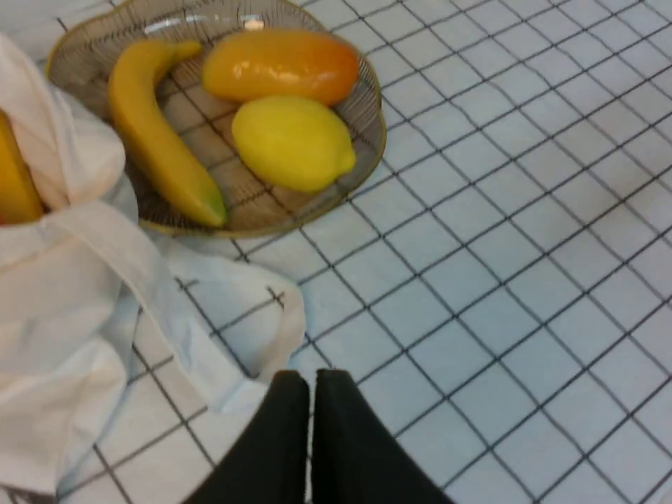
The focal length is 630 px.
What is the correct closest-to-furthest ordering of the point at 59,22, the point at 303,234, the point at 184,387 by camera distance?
1. the point at 184,387
2. the point at 303,234
3. the point at 59,22

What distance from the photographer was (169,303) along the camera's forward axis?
0.323m

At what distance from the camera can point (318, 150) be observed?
42.6 centimetres

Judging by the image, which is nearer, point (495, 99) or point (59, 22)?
point (59, 22)

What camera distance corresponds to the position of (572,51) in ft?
2.062

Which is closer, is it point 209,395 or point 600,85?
point 209,395

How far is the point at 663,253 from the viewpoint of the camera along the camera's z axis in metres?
0.507

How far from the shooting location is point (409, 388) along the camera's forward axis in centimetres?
40.8

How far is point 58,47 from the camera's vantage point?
0.459 m

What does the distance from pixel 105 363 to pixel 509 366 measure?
258 millimetres

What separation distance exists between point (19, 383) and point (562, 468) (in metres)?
0.316

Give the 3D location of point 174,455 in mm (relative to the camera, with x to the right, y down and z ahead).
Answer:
(-92, 116, 356)

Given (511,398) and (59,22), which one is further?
(59,22)

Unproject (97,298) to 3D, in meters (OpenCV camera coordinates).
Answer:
(-0.120, 0.023, 0.312)

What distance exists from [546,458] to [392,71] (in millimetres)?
347

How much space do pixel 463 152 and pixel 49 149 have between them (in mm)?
320

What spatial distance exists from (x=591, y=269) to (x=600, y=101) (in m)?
0.191

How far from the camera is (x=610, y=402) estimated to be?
0.428m

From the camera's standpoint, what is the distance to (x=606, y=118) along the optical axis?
58.3cm

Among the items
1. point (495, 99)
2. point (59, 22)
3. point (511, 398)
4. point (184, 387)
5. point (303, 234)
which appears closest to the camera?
point (184, 387)

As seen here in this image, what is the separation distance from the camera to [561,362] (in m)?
0.439

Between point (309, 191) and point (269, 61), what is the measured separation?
0.103 metres

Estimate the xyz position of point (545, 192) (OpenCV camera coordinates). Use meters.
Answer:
(0.169, -0.048, 0.523)
